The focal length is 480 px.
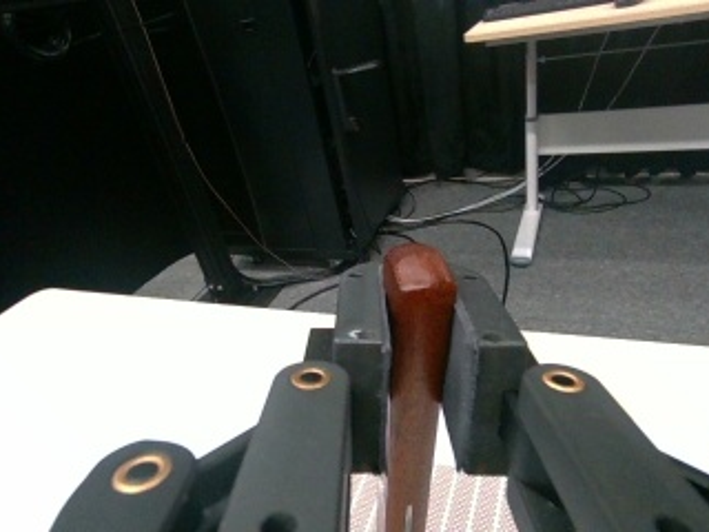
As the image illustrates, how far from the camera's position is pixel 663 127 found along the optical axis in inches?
62.79

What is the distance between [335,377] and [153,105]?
4.815 ft

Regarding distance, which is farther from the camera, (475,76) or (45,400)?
(475,76)

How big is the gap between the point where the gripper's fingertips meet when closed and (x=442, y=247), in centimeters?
173.5

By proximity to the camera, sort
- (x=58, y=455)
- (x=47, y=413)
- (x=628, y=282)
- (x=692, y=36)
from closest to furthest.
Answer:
(x=58, y=455), (x=47, y=413), (x=628, y=282), (x=692, y=36)

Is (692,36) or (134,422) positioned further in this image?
(692,36)

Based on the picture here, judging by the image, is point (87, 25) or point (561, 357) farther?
point (87, 25)

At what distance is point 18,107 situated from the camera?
1112 mm

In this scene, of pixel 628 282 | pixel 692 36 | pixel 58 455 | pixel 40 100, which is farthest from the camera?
pixel 692 36

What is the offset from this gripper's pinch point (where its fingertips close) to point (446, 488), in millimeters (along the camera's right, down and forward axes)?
(40, 115, 149)

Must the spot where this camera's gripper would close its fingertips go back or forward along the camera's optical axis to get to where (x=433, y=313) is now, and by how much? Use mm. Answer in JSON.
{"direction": "back", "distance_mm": 27}

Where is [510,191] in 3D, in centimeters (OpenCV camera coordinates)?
(65.5, -31.0, 200.5)

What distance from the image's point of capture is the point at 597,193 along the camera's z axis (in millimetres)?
1968

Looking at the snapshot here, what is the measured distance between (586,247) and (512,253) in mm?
266

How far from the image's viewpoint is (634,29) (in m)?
1.67

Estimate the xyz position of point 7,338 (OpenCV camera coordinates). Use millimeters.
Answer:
(-356, 74, 497)

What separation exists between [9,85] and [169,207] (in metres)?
0.54

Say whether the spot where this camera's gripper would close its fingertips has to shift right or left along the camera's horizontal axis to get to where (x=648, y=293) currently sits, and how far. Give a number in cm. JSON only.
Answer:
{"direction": "right", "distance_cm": 86.3}

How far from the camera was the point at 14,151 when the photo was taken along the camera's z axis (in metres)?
1.11

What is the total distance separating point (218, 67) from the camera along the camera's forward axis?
4.498 feet

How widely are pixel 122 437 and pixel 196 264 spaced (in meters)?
1.40

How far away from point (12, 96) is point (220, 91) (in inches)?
20.16

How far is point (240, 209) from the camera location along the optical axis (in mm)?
1617

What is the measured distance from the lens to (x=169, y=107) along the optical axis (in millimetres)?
1400

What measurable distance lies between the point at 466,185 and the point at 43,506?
2100 millimetres

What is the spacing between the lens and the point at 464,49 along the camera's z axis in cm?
196.1

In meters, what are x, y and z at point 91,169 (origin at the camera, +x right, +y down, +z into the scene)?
(-0.703, -0.258, 1.293)
